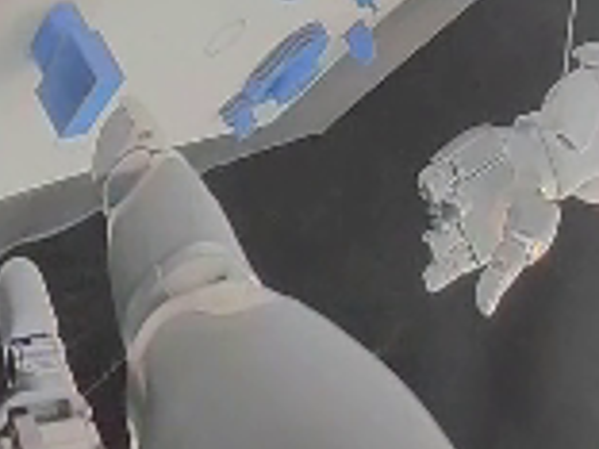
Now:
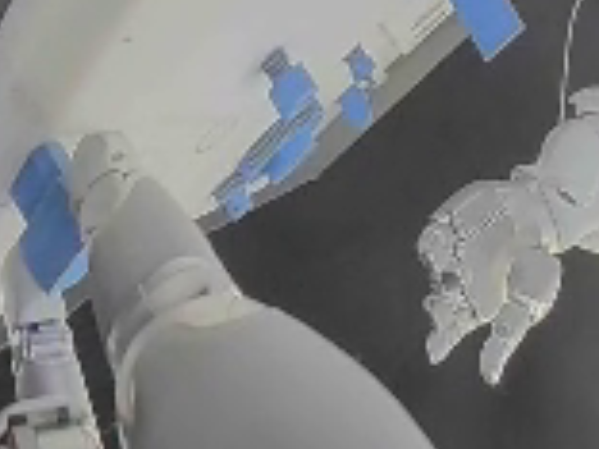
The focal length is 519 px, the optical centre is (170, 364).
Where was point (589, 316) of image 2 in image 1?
[591, 289]
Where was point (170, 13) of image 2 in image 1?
out of view
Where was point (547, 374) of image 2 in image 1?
[547, 343]
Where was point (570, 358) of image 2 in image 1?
[570, 330]
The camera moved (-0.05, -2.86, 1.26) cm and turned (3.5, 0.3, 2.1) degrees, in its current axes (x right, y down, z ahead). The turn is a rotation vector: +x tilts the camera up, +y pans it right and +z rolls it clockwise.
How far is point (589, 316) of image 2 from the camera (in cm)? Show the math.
Match in image 1: (591, 289)
Lens distortion: too large to triangulate
Estimated depth: about 100.2 cm
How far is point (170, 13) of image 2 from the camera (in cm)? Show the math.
Match in image 1: out of view, so can't triangulate
Estimated depth: about 8.7 cm
